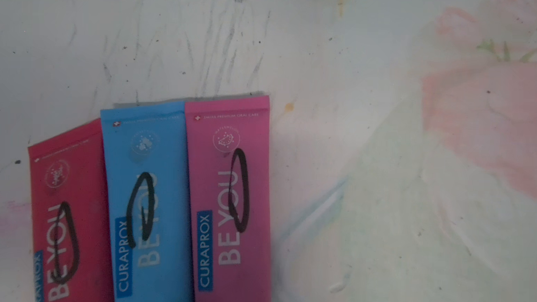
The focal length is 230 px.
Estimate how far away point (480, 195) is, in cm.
11.9
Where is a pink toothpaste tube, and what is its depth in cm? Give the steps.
Location: (226, 126)
Edge pixels: (192, 236), (270, 235)
Apparent size = sqrt((270 - 192)^2 + (236 - 235)^2) = 78 px
Actual size ≈ 3.4 cm
Depth = focal length * actual size / apparent size = 230 * 3.4 / 78 = 10.0 cm
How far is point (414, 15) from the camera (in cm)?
13.1
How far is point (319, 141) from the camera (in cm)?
12.4
